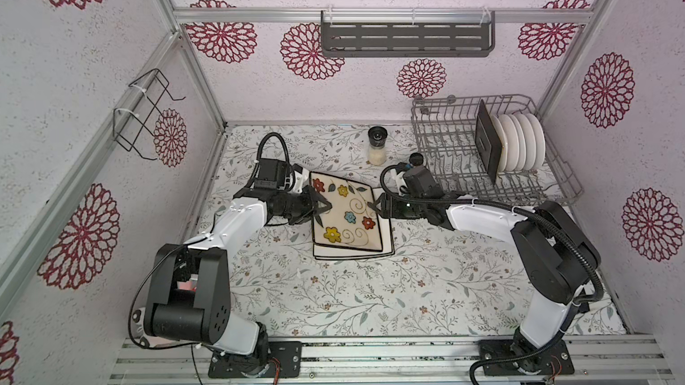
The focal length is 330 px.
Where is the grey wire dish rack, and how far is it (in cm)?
(444, 125), 123.4 cm
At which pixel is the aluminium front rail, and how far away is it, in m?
(641, 357), 0.766 m
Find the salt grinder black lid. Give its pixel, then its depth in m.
(378, 135), 1.042 m
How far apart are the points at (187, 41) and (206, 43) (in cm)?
5.1
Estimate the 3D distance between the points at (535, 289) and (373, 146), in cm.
62.0
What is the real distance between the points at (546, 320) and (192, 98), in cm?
114.3
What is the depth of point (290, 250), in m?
0.922
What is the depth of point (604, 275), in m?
0.930
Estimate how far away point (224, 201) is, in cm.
102.4
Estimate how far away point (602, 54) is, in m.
0.948
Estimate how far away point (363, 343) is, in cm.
78.4
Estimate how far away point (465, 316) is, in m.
0.816
